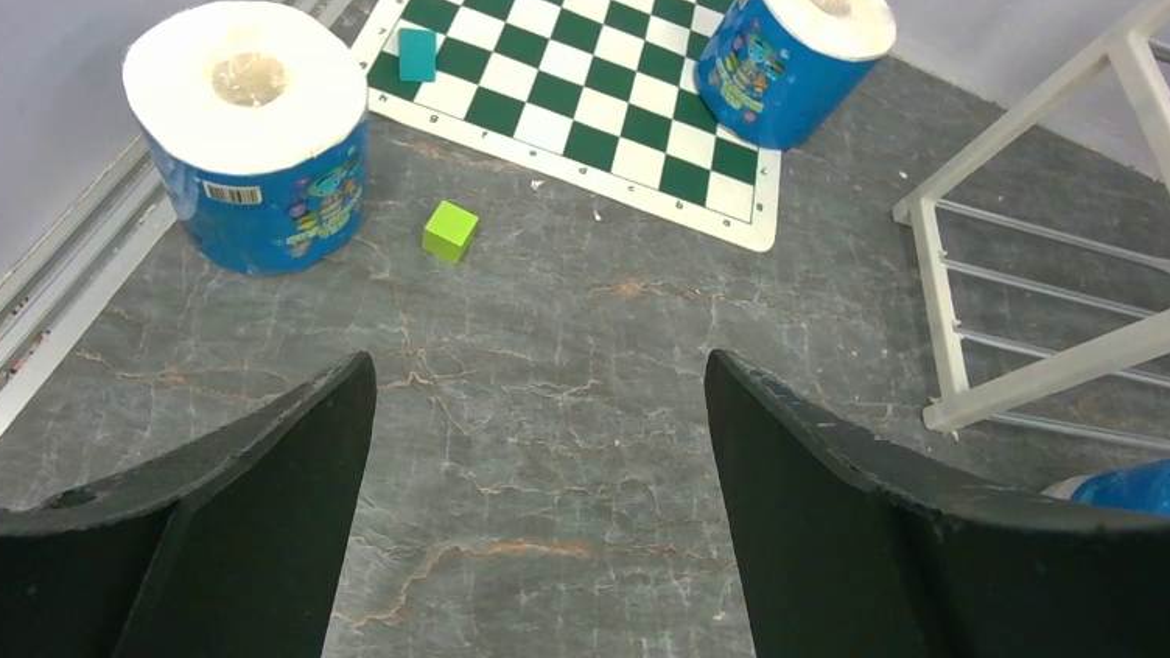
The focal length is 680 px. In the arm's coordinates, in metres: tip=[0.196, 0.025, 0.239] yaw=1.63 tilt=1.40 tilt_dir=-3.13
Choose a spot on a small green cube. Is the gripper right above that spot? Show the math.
Small green cube: pixel (448, 231)
Going straight down, the gripper lands at: (436, 539)
Gap right in the image ≈ -0.008 m
Gap up in the image ≈ 0.172 m
Image right, in the arm's axes = (cos(yaw), sin(yaw)) = (cos(1.63), sin(1.63)) = (-0.059, 0.998)
Image up, in the arm's axes = (-sin(yaw), cos(yaw)) = (-0.998, -0.059)
Move = gap right × image right + gap up × image up = -0.008 × (-0.059, 0.998) + 0.172 × (-0.998, -0.059) = (-0.171, -0.018) m
Target = tip + move = (0.196, 0.025) + (-0.171, -0.018) = (0.025, 0.007) m
Length of the move = √((-0.171)² + (-0.018)²) = 0.172 m
Lined up (within 0.02 m)? 0.172 ≥ 0.02, so no
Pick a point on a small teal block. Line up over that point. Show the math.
Small teal block: pixel (416, 47)
Going straight down, the gripper lands at: (436, 539)
Gap right in the image ≈ -0.042 m
Gap up in the image ≈ 0.324 m
Image right, in the arm's axes = (cos(yaw), sin(yaw)) = (cos(1.63), sin(1.63)) = (-0.059, 0.998)
Image up, in the arm's axes = (-sin(yaw), cos(yaw)) = (-0.998, -0.059)
Move = gap right × image right + gap up × image up = -0.042 × (-0.059, 0.998) + 0.324 × (-0.998, -0.059) = (-0.321, -0.061) m
Target = tip + move = (0.196, 0.025) + (-0.321, -0.061) = (-0.125, -0.036) m
Length of the move = √((-0.321)² + (-0.061)²) = 0.327 m
Lined up before moving (within 0.02 m)? 0.327 ≥ 0.02, so no
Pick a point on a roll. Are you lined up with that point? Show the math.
Roll: pixel (248, 91)
Going straight down, the gripper lands at: (436, 539)
Gap right in the image ≈ -0.114 m
Gap up in the image ≈ 0.183 m
Image right, in the arm's axes = (cos(yaw), sin(yaw)) = (cos(1.63), sin(1.63)) = (-0.059, 0.998)
Image up, in the arm's axes = (-sin(yaw), cos(yaw)) = (-0.998, -0.059)
Move = gap right × image right + gap up × image up = -0.114 × (-0.059, 0.998) + 0.183 × (-0.998, -0.059) = (-0.176, -0.125) m
Target = tip + move = (0.196, 0.025) + (-0.176, -0.125) = (0.020, -0.100) m
Length of the move = √((-0.176)² + (-0.125)²) = 0.216 m
Lined up (within 0.02 m)? 0.216 ≥ 0.02, so no
